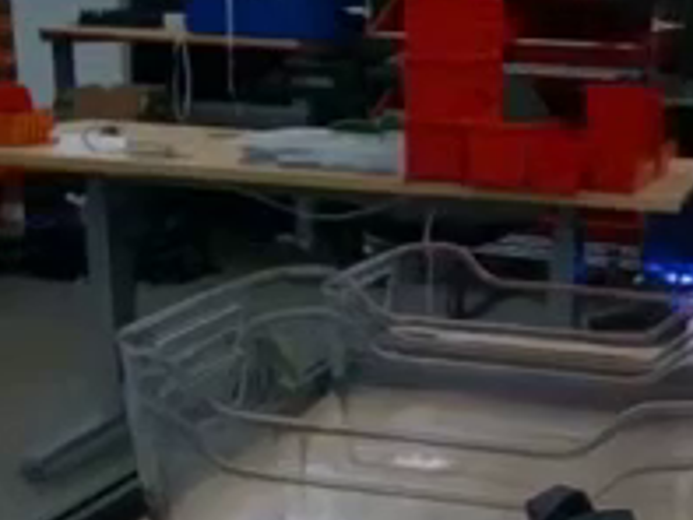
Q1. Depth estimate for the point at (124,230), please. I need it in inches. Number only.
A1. 120.6

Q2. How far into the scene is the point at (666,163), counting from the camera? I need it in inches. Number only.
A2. 99.7

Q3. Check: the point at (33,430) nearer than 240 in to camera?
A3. Yes

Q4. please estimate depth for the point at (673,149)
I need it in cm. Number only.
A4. 273.2

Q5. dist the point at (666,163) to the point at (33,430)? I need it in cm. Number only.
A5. 172.6

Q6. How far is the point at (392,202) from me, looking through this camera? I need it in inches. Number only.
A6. 96.5

